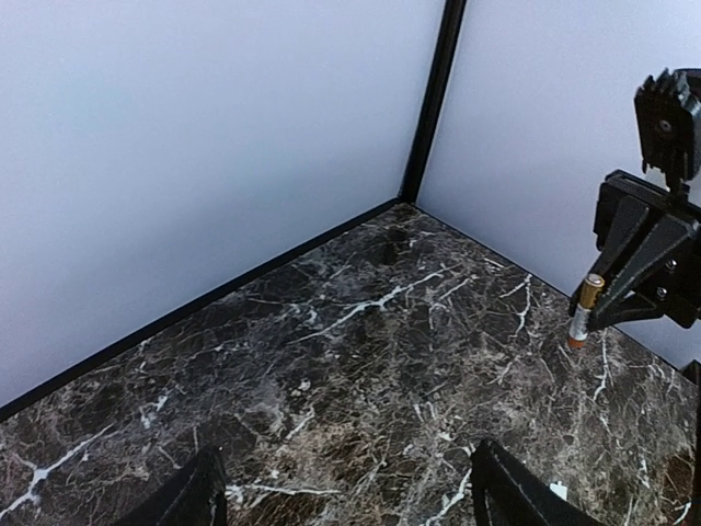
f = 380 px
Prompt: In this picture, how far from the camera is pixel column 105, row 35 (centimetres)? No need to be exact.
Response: 24 centimetres

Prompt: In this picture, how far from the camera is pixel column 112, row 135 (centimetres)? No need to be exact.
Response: 30 centimetres

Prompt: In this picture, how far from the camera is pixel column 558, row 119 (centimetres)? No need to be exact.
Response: 56 centimetres

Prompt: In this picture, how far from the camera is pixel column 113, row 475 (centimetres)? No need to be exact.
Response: 28 centimetres

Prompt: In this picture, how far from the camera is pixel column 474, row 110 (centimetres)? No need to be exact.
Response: 66 centimetres

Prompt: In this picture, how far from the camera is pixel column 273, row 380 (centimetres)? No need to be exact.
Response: 40 centimetres

